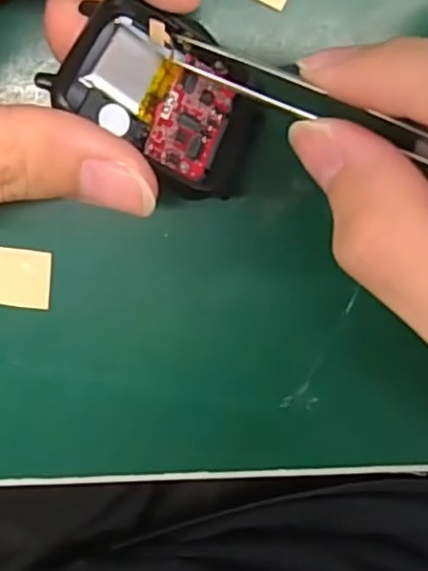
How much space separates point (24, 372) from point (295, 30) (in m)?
0.112

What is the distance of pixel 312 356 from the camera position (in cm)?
17.4

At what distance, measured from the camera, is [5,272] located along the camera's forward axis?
0.165 metres

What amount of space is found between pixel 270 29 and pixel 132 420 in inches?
4.21

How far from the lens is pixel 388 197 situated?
120 millimetres

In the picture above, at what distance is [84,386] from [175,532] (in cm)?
22.3

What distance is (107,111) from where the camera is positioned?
0.130 m

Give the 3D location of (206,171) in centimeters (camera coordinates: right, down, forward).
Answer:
(-0.2, -2.6, 14.2)

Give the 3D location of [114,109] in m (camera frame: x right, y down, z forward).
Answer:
(-0.021, -0.038, 0.131)

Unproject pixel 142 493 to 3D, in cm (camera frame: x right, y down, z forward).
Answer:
(-4.5, 12.4, 40.0)

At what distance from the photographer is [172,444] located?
177mm

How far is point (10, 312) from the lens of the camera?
168 mm

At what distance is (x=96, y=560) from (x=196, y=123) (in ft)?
0.934

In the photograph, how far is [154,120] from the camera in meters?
0.139

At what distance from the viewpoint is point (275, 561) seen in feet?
1.169

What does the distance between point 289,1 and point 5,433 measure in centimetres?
13.4

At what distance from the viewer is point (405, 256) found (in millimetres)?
119
